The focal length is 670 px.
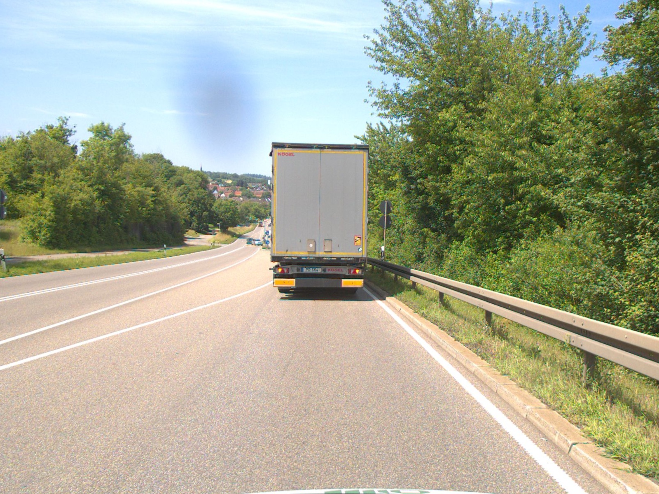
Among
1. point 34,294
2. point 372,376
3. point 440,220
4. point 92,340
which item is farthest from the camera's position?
point 440,220

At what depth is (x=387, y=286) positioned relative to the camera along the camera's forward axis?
21373 millimetres

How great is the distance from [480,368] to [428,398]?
147cm

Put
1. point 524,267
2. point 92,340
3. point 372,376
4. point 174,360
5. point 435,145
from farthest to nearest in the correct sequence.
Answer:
1. point 435,145
2. point 524,267
3. point 92,340
4. point 174,360
5. point 372,376

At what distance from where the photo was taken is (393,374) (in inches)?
309

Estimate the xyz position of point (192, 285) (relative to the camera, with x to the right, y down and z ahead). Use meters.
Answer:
(-4.61, 1.23, 22.42)

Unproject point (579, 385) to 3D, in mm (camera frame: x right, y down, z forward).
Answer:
(2446, 1295, 6463)

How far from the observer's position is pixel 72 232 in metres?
59.9

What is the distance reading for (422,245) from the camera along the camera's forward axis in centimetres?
3071

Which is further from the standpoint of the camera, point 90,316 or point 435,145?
point 435,145

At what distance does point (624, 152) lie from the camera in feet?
35.1

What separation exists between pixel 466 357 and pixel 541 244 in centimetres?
870

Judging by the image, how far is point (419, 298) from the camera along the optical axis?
16.2 meters

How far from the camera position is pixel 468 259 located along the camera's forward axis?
2212 cm

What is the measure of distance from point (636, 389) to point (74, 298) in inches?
548

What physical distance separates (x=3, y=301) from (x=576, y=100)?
16402 mm

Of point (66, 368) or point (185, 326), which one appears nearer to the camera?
point (66, 368)

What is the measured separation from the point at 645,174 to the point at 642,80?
2.11m

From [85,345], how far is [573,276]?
785 centimetres

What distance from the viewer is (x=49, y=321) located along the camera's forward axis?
1244cm

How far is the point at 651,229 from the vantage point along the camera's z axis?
10.5m

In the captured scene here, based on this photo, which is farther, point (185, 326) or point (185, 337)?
point (185, 326)

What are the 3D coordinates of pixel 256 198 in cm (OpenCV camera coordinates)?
(-188, -119, 1715)
